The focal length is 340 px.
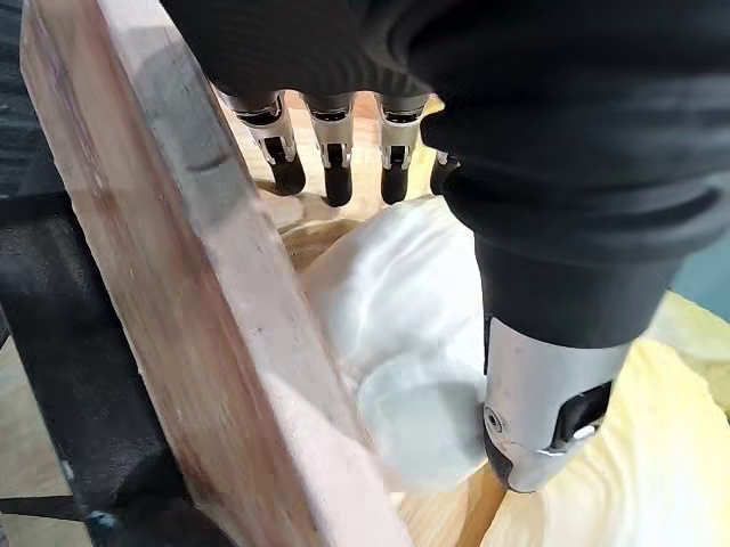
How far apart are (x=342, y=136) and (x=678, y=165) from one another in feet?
0.419

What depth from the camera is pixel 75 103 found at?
89 mm

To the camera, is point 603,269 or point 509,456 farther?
point 509,456

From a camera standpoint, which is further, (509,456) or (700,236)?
(509,456)

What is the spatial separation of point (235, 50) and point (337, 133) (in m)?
0.073

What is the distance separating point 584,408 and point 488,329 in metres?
0.023

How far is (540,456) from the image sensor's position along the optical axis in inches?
2.96

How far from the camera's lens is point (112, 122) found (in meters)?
0.072

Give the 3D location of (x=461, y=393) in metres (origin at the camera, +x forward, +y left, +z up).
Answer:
(0.104, -0.026, -0.033)

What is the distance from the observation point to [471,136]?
54mm

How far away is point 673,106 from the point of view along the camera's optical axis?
41 millimetres

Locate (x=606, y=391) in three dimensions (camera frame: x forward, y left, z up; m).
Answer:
(0.066, -0.044, -0.021)

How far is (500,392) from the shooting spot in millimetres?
74

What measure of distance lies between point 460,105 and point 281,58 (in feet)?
0.162

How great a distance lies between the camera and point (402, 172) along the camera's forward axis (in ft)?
0.558

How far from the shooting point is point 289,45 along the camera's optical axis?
7.5 centimetres

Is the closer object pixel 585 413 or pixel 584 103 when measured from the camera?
pixel 584 103

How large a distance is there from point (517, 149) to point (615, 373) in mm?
47

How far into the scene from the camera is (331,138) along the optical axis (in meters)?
0.149

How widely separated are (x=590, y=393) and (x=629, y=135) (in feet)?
0.150

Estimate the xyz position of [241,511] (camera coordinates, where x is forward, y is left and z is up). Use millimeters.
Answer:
(83, 32, -55)
